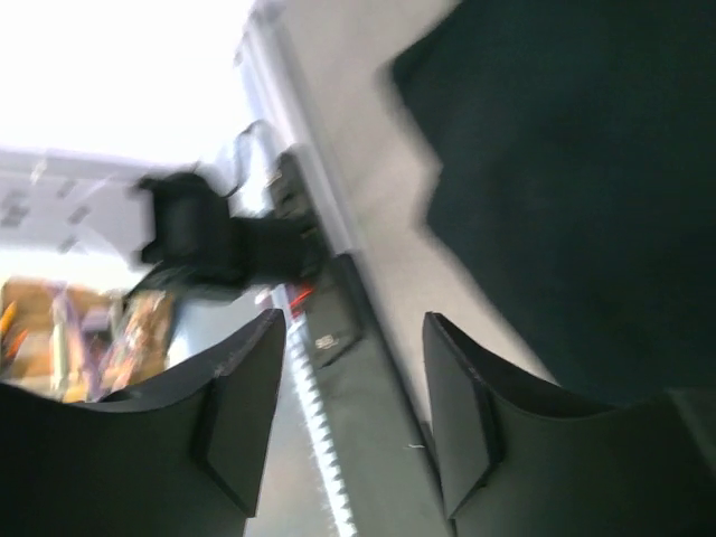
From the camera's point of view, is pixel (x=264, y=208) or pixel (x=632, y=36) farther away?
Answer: Pixel (x=264, y=208) is farther.
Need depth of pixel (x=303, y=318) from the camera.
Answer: About 15.6in.
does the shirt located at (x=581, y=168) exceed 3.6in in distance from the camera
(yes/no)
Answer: yes
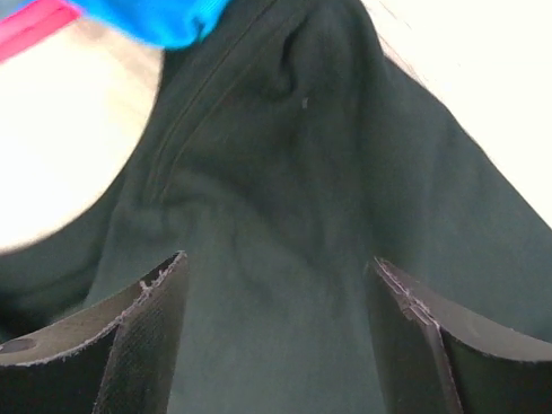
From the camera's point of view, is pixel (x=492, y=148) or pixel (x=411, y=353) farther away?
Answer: Pixel (x=492, y=148) is farther.
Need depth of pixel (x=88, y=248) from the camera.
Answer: About 7.2in.
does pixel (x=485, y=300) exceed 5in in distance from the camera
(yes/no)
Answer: yes
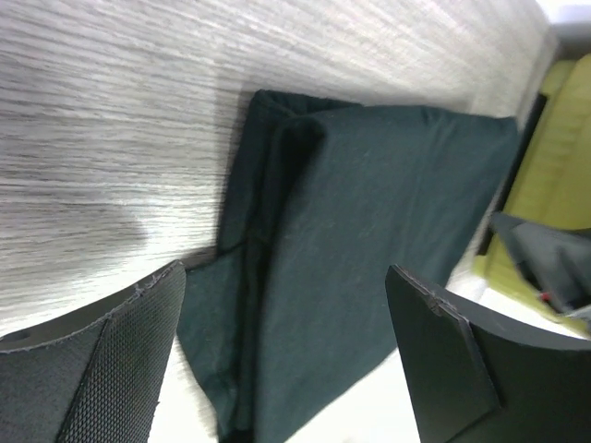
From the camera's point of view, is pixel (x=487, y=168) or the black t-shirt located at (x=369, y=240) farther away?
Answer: Pixel (x=487, y=168) is farther.
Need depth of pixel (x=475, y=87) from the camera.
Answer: About 13.0in.
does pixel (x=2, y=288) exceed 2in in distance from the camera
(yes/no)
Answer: yes
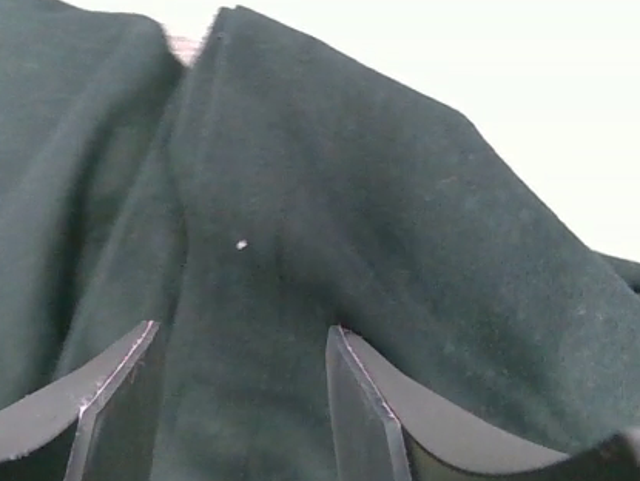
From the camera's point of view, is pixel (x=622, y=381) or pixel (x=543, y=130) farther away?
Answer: Pixel (x=543, y=130) is farther.
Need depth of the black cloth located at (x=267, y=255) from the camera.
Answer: About 6.0in.
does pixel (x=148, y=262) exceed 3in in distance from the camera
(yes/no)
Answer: yes
